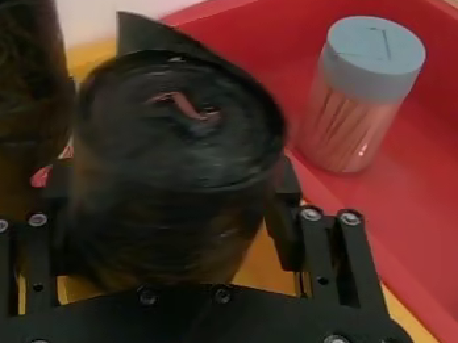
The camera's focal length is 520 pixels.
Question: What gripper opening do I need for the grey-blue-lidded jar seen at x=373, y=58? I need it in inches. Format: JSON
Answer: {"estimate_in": 1.9}

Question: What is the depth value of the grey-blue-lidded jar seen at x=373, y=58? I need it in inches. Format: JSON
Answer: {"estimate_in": 10.7}

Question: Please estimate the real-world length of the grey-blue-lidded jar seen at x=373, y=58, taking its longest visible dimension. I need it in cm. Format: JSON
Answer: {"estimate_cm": 9.4}

